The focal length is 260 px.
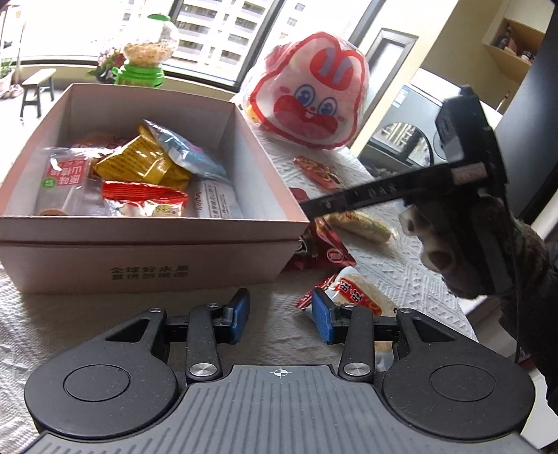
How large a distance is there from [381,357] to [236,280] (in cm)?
12.7

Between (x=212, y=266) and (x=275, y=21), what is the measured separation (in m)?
2.01

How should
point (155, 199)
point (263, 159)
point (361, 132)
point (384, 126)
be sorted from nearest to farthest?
1. point (155, 199)
2. point (263, 159)
3. point (384, 126)
4. point (361, 132)

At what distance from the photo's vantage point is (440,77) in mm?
975

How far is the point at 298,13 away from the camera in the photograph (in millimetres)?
1444

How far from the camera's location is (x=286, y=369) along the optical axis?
63 millimetres

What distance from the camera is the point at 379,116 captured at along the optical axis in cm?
138.0

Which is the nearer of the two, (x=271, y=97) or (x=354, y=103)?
(x=271, y=97)

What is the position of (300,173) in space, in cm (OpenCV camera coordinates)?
(2.9, -8.2, 36.5)

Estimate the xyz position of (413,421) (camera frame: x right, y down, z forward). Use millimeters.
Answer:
(29, 41, 39)

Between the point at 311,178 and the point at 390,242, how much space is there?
0.14 meters

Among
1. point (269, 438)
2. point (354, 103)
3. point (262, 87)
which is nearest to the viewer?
point (269, 438)

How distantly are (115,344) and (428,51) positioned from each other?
1676 millimetres

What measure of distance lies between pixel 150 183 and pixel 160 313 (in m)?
0.13

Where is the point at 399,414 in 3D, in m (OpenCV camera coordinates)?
(0.027, 0.041, 0.043)

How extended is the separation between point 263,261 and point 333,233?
0.389 feet

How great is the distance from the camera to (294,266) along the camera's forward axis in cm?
22.5

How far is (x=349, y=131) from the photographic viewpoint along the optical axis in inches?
17.53

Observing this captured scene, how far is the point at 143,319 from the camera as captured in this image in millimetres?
84

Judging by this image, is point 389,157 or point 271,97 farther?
point 389,157

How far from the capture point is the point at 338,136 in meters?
0.44

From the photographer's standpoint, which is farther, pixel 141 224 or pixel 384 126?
pixel 384 126

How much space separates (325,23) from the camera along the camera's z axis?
1.55m
